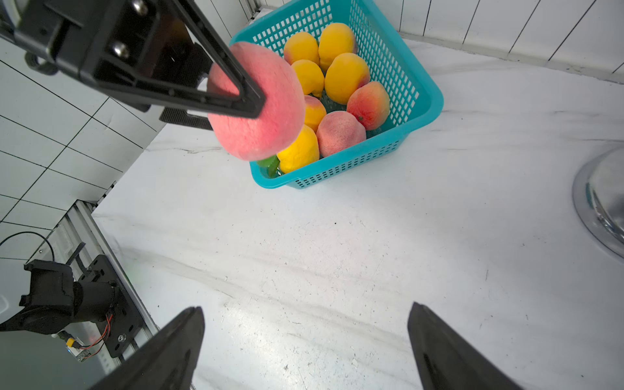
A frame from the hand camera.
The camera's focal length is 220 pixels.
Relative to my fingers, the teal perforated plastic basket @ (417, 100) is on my right.
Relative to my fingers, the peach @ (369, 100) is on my right.
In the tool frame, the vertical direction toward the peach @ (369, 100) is up.
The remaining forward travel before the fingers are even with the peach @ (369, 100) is 0.296 meters.
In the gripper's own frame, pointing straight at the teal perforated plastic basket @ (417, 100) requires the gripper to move up.
